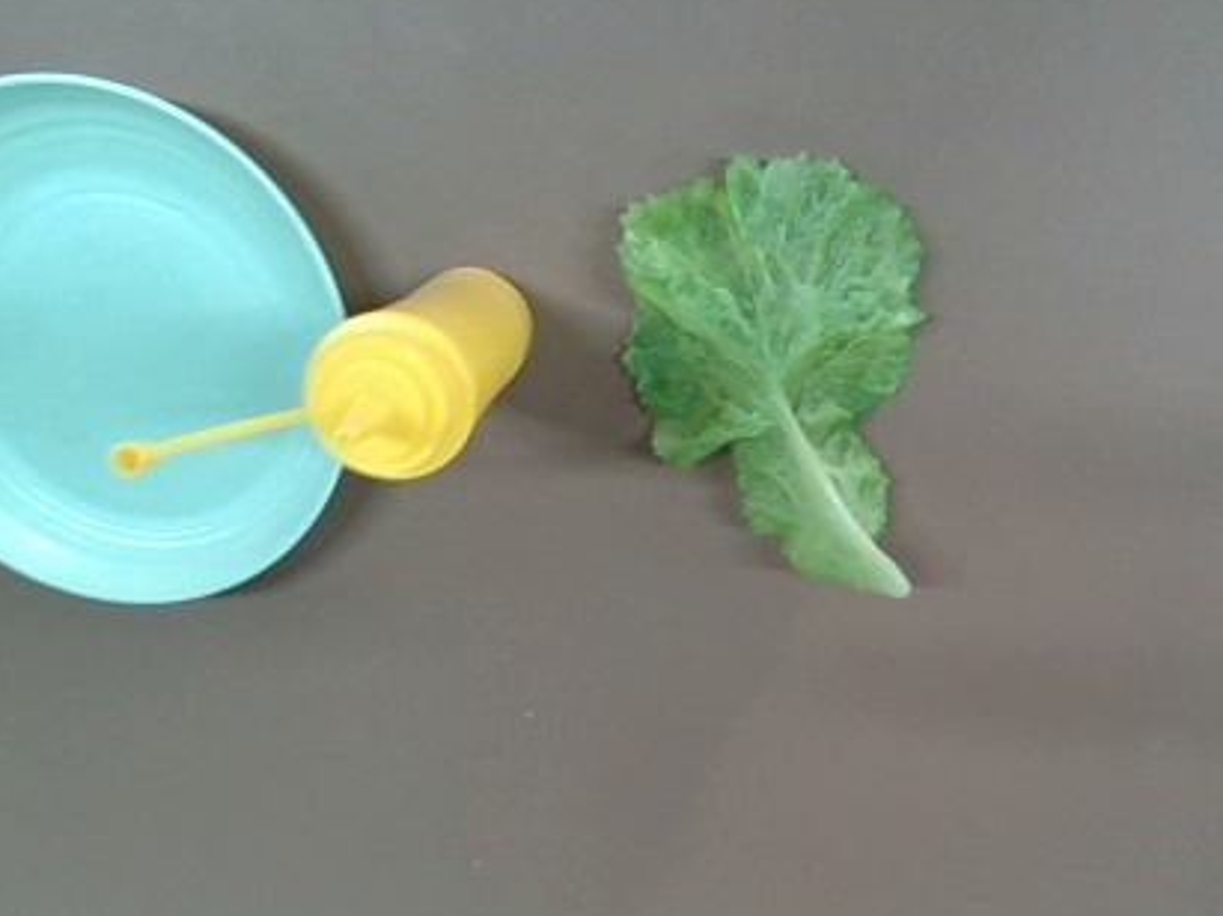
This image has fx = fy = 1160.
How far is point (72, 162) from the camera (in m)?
0.424
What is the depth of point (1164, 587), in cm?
47.6
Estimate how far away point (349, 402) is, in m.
0.309
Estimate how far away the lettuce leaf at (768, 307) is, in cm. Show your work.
Real span ~ 13.6 cm
Opposite edges: (759, 530), (775, 162)
Span in the image = sqrt((775 - 759)**2 + (530 - 162)**2) = 368 px
Depth = focal length * real span / span in the image = 1160 * 13.6 / 368 = 42.9 cm
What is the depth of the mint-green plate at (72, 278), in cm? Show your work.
Real span ~ 19.9 cm
Opposite edges: (87, 78), (87, 596)
Span in the image = 596 - 78 = 518 px
Depth = focal length * real span / span in the image = 1160 * 19.9 / 518 = 44.6 cm
